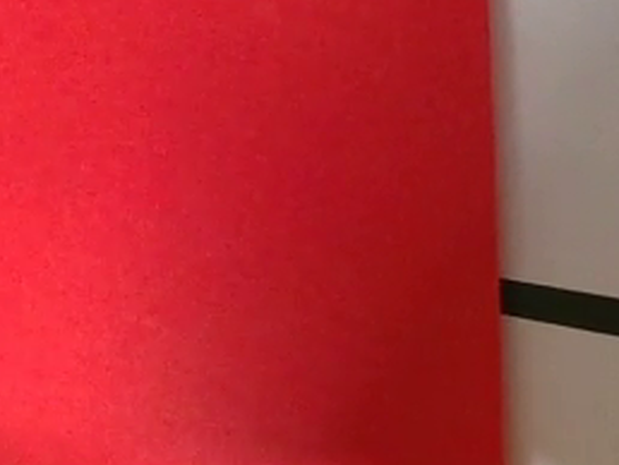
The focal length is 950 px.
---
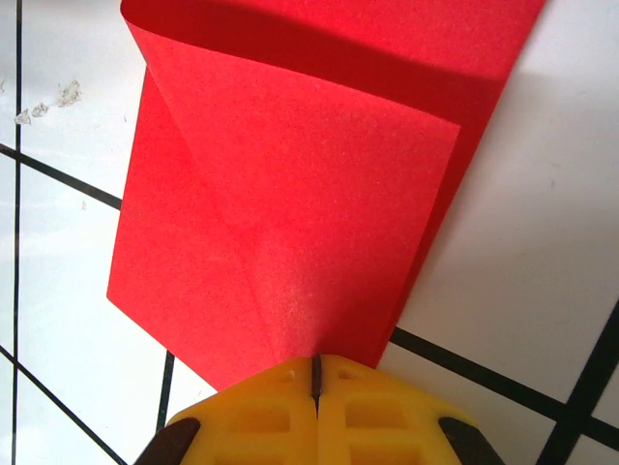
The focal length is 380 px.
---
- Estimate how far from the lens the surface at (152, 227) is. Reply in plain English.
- The estimated depth of the surface at (152, 227) from the camera is 11.8 centimeters.
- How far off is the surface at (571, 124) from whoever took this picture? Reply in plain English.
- The photo places the surface at (571, 124) at a depth of 6.4 centimeters.
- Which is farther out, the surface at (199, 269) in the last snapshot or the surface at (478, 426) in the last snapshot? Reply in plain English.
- Ranking the surface at (199, 269) in the last snapshot and the surface at (478, 426) in the last snapshot by depth, the farther comes out as the surface at (199, 269) in the last snapshot.
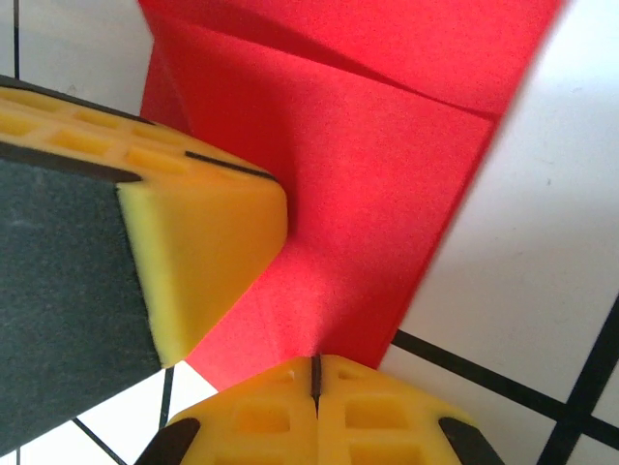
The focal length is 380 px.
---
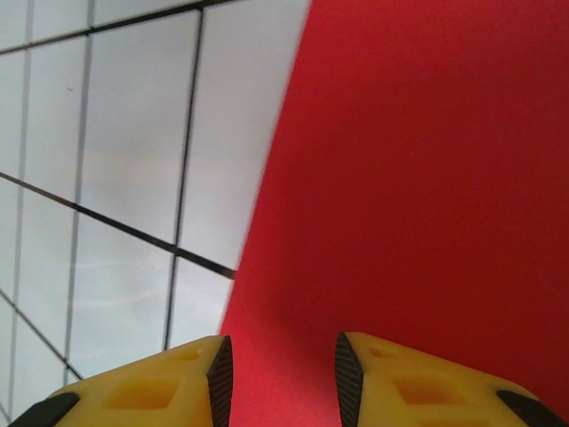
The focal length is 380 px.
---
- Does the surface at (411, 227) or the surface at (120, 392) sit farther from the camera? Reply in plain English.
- Between the surface at (411, 227) and the surface at (120, 392), the more distant from the lens is the surface at (411, 227).
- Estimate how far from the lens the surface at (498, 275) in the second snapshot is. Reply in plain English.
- The range from the camera to the surface at (498, 275) in the second snapshot is 7.2 centimeters.
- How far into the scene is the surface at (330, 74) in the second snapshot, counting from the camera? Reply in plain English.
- Looking through the camera, the surface at (330, 74) in the second snapshot is about 8.2 centimeters away.
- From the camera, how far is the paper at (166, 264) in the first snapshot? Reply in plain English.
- The z-distance from the camera to the paper at (166, 264) in the first snapshot is 11.9 centimeters.
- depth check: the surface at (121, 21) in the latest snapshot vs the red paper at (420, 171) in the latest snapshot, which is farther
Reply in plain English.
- Between the surface at (121, 21) in the latest snapshot and the red paper at (420, 171) in the latest snapshot, the one lying at greater depth is the surface at (121, 21) in the latest snapshot.
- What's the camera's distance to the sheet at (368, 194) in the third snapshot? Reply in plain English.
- The distance from the camera to the sheet at (368, 194) in the third snapshot is 8.2 centimeters.
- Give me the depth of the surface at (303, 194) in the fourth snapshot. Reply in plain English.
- The depth of the surface at (303, 194) in the fourth snapshot is 11.0 centimeters.
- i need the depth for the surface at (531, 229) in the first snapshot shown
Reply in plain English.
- Looking through the camera, the surface at (531, 229) in the first snapshot shown is about 10.4 centimeters away.
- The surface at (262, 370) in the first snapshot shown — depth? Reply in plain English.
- The depth at the surface at (262, 370) in the first snapshot shown is 11.7 centimeters.
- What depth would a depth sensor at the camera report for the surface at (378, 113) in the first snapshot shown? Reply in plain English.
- The distance between the lens and the surface at (378, 113) in the first snapshot shown is 10.5 centimeters.
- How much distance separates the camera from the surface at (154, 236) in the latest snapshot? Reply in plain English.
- Along the camera's viewing axis, the surface at (154, 236) in the latest snapshot is 17.1 centimeters out.
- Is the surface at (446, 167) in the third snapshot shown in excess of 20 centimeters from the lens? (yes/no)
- no
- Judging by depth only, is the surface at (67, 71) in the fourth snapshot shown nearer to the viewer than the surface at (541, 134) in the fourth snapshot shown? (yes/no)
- no
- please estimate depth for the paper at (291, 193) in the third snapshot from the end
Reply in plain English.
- Measured from the camera, the paper at (291, 193) in the third snapshot from the end is 8.9 centimeters away.
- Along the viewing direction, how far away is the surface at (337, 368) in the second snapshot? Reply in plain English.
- Looking through the camera, the surface at (337, 368) in the second snapshot is about 8.2 centimeters away.
